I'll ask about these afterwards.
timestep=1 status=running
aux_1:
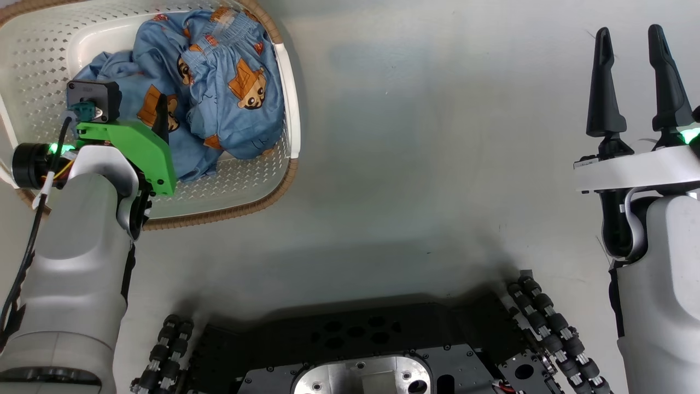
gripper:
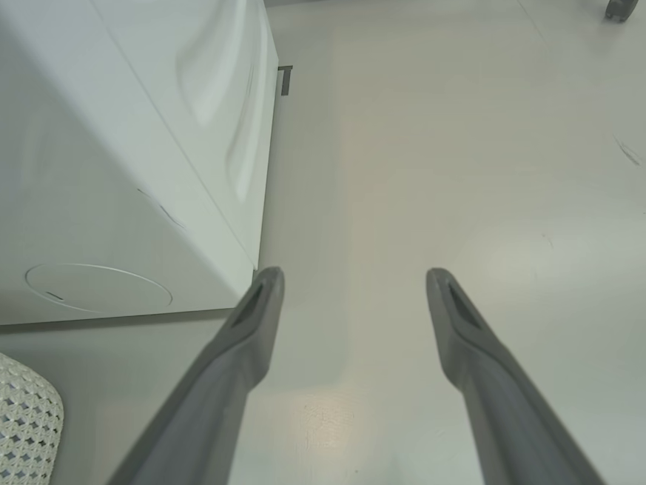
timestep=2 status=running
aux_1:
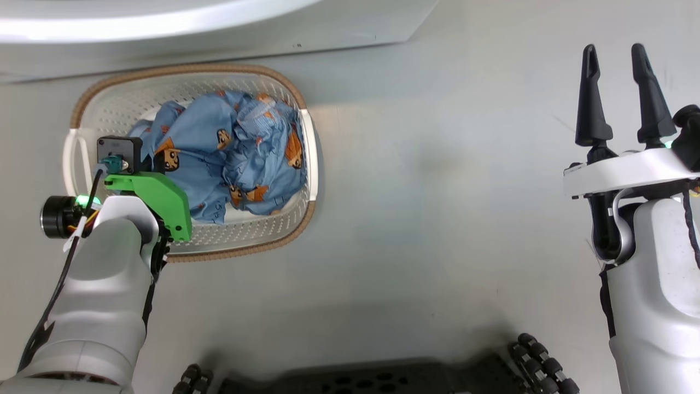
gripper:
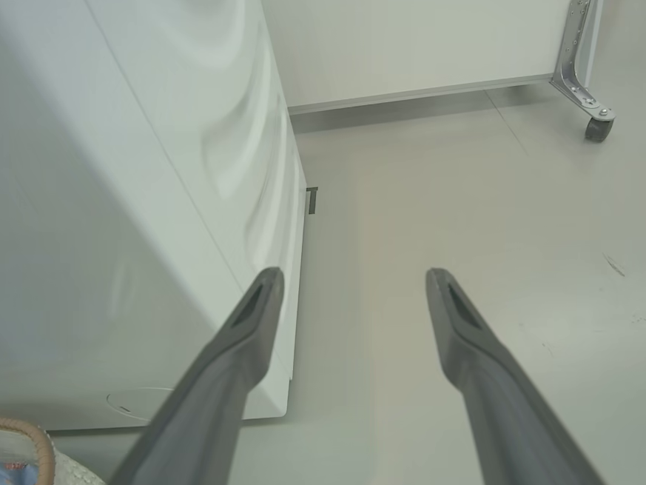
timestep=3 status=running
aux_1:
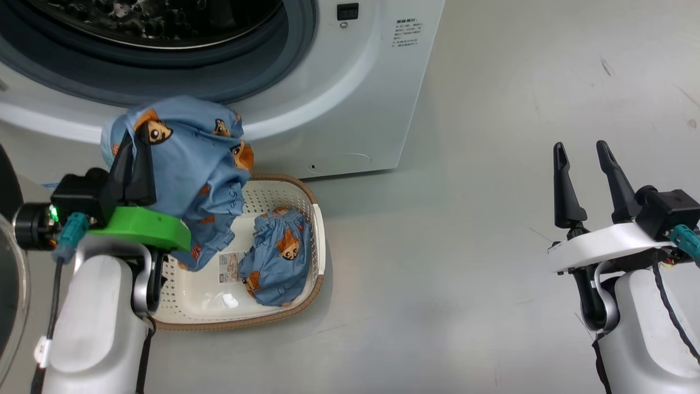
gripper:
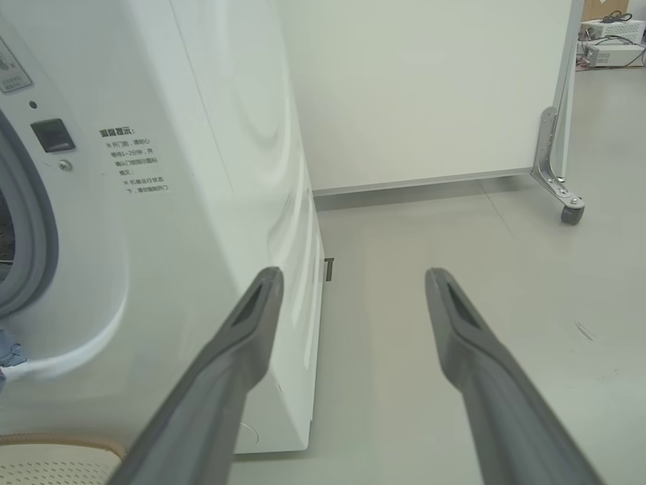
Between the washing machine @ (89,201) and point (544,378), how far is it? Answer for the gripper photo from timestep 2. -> About 44.9 centimetres, straight-line.
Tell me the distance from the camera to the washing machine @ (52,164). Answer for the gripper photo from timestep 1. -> Looks like 18.2 centimetres.
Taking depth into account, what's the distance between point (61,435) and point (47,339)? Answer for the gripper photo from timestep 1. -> It's about 10.6 centimetres.
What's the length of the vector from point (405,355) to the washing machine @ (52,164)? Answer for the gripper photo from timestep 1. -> Roughly 28.2 centimetres.
